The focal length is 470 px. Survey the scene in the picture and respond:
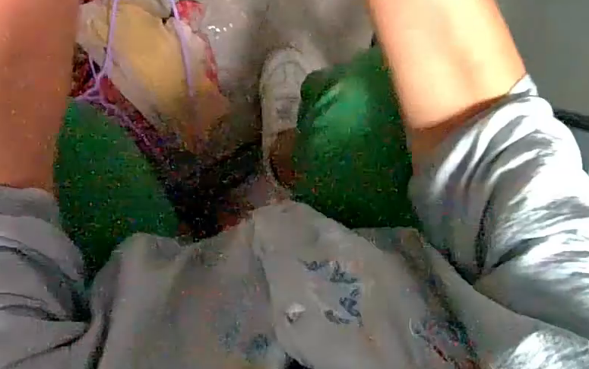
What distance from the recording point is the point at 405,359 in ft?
0.679

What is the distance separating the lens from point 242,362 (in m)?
0.208

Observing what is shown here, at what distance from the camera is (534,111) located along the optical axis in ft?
0.789

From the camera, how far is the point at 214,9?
2.177 ft

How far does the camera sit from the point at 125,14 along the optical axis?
57.6 cm

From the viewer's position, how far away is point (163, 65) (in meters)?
0.605
